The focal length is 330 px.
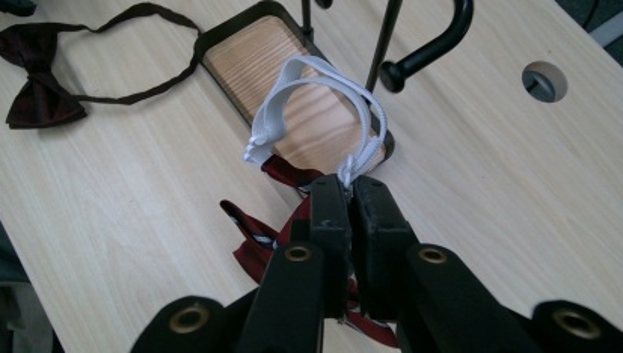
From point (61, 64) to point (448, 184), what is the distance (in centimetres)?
40.7

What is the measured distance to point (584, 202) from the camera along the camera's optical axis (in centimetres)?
31.3

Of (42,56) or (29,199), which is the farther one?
(42,56)

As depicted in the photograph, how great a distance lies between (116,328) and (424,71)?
376 millimetres

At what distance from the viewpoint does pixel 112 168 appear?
30.8 cm

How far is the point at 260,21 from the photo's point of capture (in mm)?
338

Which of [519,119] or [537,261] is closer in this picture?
[537,261]

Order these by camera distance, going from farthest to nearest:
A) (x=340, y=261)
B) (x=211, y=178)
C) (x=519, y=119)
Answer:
(x=519, y=119) → (x=211, y=178) → (x=340, y=261)

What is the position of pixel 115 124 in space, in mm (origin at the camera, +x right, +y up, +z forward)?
(-191, 51, 319)

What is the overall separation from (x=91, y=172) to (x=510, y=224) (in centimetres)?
39.7

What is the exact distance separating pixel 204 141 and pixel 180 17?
141 millimetres

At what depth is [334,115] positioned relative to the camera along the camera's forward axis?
316 millimetres

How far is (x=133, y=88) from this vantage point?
0.328 meters

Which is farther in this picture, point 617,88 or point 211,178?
point 617,88

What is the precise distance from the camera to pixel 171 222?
29.7 cm

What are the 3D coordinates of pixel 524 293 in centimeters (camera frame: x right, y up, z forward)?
(19.1, -10.5, 29.2)

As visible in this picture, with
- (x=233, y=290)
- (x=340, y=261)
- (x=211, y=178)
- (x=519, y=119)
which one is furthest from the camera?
(x=519, y=119)

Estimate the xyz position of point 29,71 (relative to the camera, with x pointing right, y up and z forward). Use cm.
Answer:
(-26.4, 9.8, 30.6)

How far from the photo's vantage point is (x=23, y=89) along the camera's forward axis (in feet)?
1.003

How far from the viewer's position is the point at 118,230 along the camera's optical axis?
0.294m

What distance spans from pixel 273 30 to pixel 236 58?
0.049 meters

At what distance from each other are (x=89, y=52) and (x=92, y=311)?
254 millimetres

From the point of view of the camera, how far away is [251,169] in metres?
0.312
